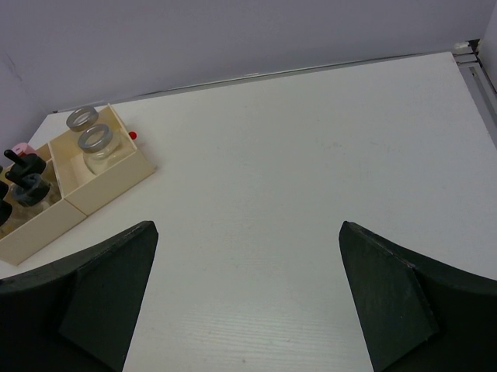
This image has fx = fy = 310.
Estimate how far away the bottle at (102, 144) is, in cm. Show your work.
Real span ≈ 8.7 cm
Endpoints: (84, 157), (121, 133)
Apparent span = √((121 - 84)² + (157 - 133)²) = 44 px
Distance from the camera = focal length × real span / apparent span = 310 × 8.7 / 44 = 61.3 cm
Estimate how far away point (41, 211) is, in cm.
57.3
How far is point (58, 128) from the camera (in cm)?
88.1
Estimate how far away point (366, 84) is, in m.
0.64
